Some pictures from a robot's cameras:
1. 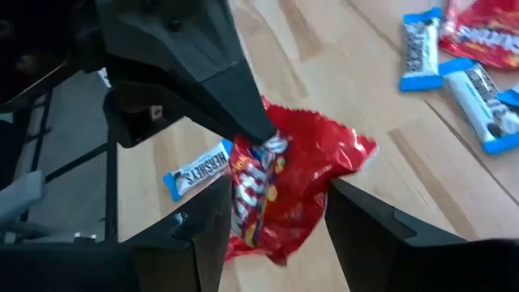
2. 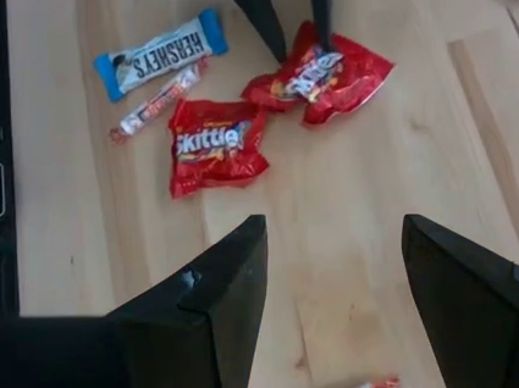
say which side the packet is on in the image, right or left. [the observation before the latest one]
right

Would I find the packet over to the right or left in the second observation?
left

